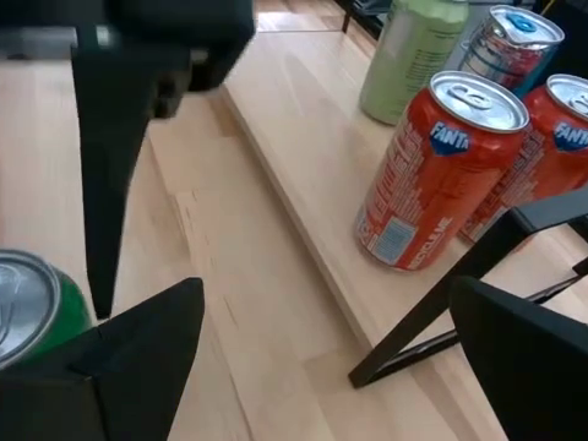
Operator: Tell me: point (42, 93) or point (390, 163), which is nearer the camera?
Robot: Point (390, 163)
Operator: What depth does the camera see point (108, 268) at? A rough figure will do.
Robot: 12 centimetres
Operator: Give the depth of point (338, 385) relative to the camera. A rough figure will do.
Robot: 27 centimetres
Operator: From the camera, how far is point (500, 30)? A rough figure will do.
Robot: 27 centimetres
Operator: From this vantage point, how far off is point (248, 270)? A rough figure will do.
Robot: 31 centimetres
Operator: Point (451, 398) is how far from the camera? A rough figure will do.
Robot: 27 centimetres
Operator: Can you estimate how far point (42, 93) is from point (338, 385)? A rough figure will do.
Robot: 40 centimetres
